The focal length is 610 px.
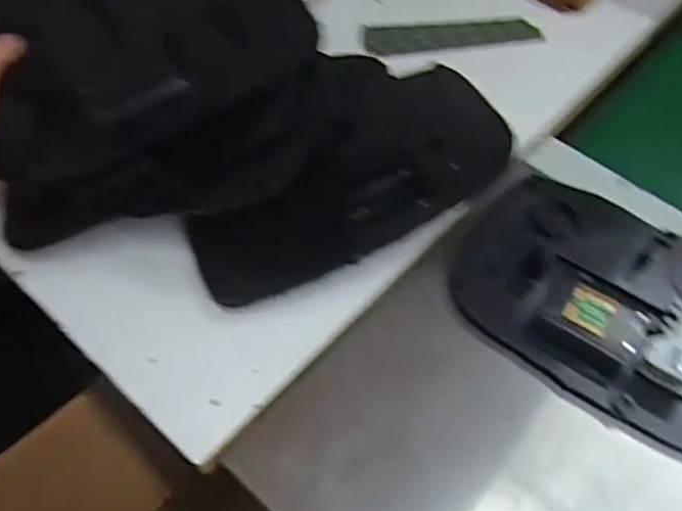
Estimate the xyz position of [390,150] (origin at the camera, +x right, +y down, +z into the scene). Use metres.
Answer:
(0.037, -0.074, 0.432)

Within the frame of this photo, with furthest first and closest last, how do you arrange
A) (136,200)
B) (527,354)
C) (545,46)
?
(545,46), (136,200), (527,354)

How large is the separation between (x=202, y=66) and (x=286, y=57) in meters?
0.055

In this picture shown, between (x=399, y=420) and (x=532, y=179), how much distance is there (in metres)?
0.205

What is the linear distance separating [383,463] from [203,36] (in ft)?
0.993

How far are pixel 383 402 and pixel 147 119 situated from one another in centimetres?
23.4

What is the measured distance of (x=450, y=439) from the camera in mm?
356

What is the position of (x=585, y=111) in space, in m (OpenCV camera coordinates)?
(0.215, -0.126, 0.515)

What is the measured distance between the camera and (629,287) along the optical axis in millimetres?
369

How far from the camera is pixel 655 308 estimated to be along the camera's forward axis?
35.7 cm

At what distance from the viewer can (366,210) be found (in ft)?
1.356

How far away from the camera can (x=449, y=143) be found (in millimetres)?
443

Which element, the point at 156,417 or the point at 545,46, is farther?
the point at 545,46

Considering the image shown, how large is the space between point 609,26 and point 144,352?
488 mm

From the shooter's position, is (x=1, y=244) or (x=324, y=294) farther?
(x=1, y=244)

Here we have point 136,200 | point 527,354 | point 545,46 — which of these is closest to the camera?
point 527,354

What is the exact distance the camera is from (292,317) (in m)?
0.401

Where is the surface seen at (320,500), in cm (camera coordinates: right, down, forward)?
(-0.9, 13.2, 33.7)

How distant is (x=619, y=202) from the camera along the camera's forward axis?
0.426 m

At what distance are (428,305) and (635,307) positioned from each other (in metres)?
0.128

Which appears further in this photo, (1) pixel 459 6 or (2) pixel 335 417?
(1) pixel 459 6

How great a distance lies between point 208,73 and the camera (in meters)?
0.412

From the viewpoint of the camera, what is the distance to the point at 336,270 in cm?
40.2
